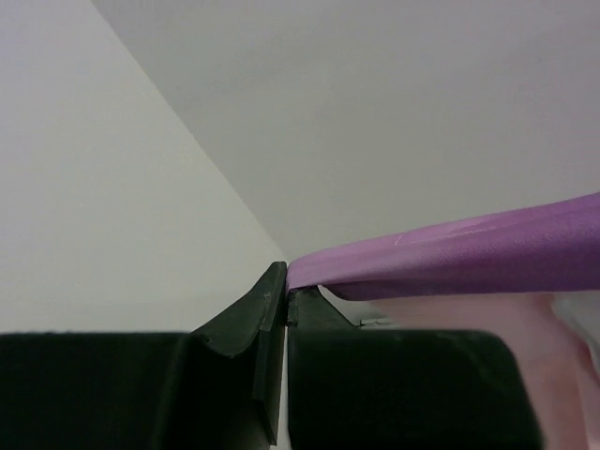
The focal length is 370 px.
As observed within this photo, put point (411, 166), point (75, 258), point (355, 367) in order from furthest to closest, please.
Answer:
1. point (411, 166)
2. point (75, 258)
3. point (355, 367)

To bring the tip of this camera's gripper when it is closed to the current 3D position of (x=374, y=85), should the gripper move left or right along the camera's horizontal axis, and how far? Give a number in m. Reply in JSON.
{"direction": "right", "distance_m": 0.102}

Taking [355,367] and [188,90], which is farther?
[188,90]

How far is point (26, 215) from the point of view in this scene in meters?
0.36

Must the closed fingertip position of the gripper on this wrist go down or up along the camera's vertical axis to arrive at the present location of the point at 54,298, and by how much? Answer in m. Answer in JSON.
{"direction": "down", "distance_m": 0.058}

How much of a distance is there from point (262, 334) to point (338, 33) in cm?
45.0

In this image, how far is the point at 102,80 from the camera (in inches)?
18.49

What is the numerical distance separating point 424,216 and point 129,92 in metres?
0.48

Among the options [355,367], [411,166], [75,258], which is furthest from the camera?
[411,166]

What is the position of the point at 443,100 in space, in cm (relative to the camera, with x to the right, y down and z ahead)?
(18.4, -15.9, 46.9)

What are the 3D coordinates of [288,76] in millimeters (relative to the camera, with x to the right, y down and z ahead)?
(-17, -199, 492)

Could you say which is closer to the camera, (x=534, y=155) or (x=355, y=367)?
(x=355, y=367)

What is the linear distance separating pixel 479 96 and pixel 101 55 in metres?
0.49

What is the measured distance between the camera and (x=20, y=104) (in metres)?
0.38

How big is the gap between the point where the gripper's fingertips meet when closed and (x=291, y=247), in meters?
0.56

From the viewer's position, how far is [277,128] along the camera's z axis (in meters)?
0.55

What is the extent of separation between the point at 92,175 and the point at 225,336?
1.408ft

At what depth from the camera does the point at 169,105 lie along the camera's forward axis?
559 mm

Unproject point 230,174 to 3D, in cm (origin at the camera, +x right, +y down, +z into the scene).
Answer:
(-12.0, -8.5, 62.4)

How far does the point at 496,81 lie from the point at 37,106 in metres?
0.52

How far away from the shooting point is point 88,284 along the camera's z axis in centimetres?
39.8

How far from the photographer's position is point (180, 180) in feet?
1.81

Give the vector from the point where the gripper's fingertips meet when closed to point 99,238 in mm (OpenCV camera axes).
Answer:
(-227, 0, 273)

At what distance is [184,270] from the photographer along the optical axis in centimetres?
52.4

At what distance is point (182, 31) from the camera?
1.580ft

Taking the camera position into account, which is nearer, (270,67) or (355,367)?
(355,367)

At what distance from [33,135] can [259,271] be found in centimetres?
39.8
